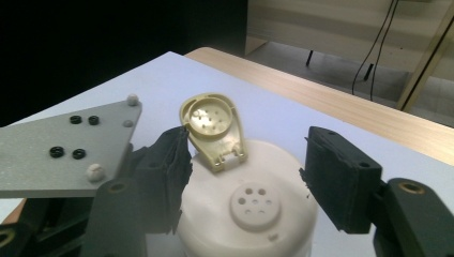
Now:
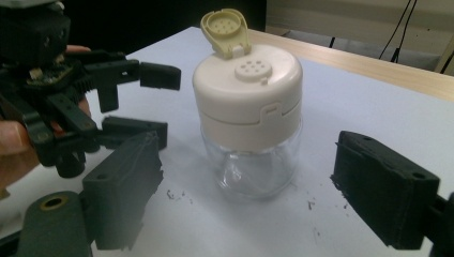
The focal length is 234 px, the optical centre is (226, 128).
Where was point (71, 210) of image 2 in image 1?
on the gripper
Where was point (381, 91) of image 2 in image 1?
[381, 149]
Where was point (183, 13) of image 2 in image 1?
[160, 28]
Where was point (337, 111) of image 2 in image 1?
hidden
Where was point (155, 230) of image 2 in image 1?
out of view
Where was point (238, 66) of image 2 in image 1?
[234, 198]
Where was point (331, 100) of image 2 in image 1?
hidden
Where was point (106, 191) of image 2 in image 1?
on the gripper
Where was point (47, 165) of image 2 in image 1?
out of view
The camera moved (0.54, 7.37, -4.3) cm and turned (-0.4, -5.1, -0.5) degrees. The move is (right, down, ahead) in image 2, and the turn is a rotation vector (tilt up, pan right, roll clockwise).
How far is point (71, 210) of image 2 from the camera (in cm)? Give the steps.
In image 1: it moves with the camera, so can't triangulate
Depth by eye ~ 5.7 cm
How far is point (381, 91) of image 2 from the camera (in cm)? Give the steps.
In image 1: (381, 149)
Lens distortion: small
Corrected for the turn = (381, 149) rotated by (0.4, 5.1, 0.5) degrees = (413, 150)
Parallax in y = 150 - 91 = 59 px
Pixels from centre = 150 - 128 = 22 px
Depth = (focal length * move down - pixels from centre * move ahead) / parallax = (234 * 7.37 - 22 * (-4.3)) / 59 = (1724.58 - (-94.6)) / 59 = 1819.18 / 59 = 30.8 cm
